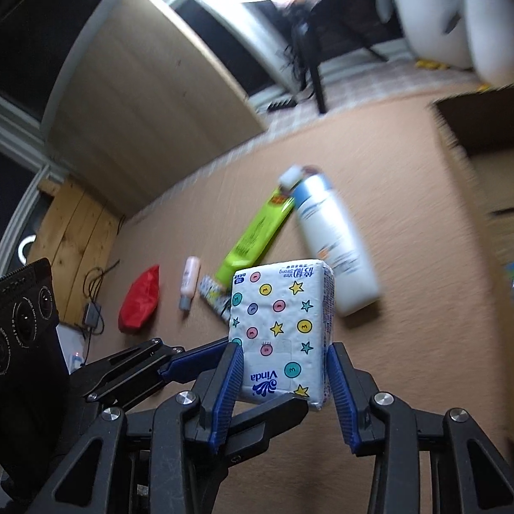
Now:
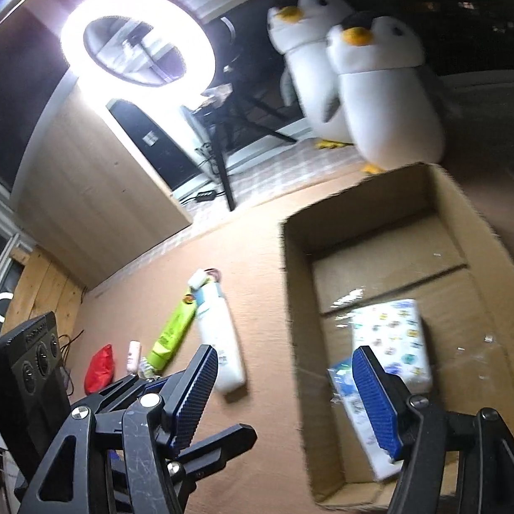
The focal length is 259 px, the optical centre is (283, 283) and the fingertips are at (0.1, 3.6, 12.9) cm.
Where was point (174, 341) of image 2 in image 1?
[257, 250]
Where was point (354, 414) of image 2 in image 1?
out of view
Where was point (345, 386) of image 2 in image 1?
out of view
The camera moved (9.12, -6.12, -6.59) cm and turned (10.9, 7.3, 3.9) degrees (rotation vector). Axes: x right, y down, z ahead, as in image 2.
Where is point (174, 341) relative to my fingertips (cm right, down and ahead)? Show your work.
In image 1: (257, 250)
Lens distortion: too large to triangulate
Depth by eye ≈ 33.6 cm
Right of the camera ≈ -15.3 cm
Down from the camera ≈ 8.3 cm
Offset = (right, down, depth) - fingertips = (-15.3, 8.3, 33.6) - (0.1, 3.6, 12.9) = (-15.4, 4.7, 20.7) cm
Between the fingers? no
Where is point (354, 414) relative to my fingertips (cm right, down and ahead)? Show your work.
In image 1: out of view, so can't triangulate
Depth by eye ≈ 17.7 cm
Right of the camera ≈ 5.5 cm
Down from the camera ≈ 10.2 cm
Offset = (right, down, depth) - fingertips = (5.5, 10.2, 17.7) - (0.1, 3.6, 12.9) = (5.4, 6.6, 4.8) cm
Between the fingers? no
